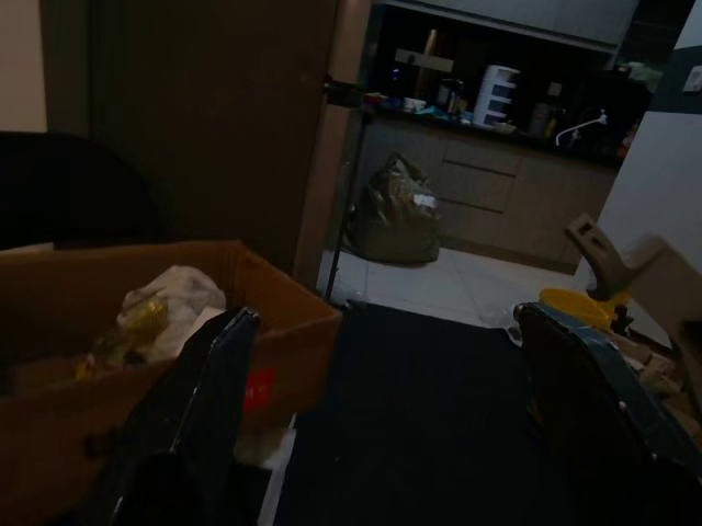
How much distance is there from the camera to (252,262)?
2.728 feet

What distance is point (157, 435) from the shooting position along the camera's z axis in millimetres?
67

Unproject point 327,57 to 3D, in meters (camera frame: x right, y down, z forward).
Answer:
(-0.057, -0.382, 0.837)

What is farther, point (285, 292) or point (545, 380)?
point (285, 292)

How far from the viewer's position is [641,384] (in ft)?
0.242

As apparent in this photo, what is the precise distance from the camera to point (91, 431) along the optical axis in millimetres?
438

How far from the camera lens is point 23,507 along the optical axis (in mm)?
432

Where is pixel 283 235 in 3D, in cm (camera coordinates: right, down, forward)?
(-15.8, -5.4, 95.5)

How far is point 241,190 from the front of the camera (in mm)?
929

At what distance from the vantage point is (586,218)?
241mm

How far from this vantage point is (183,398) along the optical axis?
7.2cm

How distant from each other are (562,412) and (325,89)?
855mm

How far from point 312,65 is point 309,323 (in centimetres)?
51.2

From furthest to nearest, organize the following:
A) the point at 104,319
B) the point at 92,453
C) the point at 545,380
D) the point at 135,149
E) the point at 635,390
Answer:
1. the point at 135,149
2. the point at 104,319
3. the point at 92,453
4. the point at 545,380
5. the point at 635,390

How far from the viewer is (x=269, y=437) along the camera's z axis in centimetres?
112.6

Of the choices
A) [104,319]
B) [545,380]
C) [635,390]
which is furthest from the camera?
[104,319]

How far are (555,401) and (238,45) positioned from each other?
2.995 feet

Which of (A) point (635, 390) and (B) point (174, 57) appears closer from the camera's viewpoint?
(A) point (635, 390)

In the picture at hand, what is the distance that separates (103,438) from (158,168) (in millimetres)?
628

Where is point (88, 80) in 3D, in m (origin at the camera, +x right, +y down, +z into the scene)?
(-0.533, -0.356, 0.875)

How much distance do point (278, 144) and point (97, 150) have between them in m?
0.323

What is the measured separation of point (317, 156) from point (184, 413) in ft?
2.816

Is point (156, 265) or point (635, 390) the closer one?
point (635, 390)
